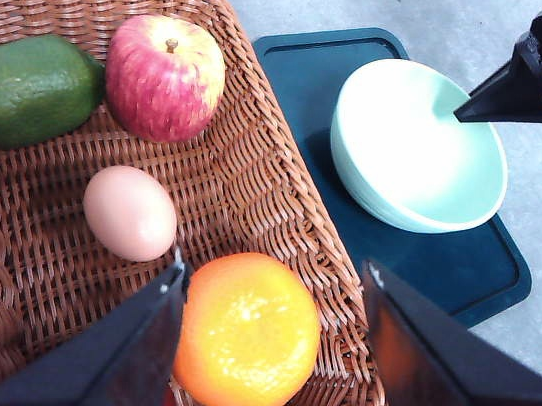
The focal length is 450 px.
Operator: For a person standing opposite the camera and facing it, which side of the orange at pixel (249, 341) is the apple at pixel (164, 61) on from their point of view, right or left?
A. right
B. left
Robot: A. right
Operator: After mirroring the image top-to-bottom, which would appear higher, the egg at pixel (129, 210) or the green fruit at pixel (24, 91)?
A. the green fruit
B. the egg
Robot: B. the egg
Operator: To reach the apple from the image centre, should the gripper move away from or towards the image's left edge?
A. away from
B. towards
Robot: B. towards
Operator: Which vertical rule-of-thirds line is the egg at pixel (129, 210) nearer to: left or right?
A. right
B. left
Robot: B. left
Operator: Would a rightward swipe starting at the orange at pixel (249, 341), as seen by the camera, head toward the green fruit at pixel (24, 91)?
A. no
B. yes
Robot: A. no
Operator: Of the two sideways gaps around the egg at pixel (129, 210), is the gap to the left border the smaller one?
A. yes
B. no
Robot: A. yes
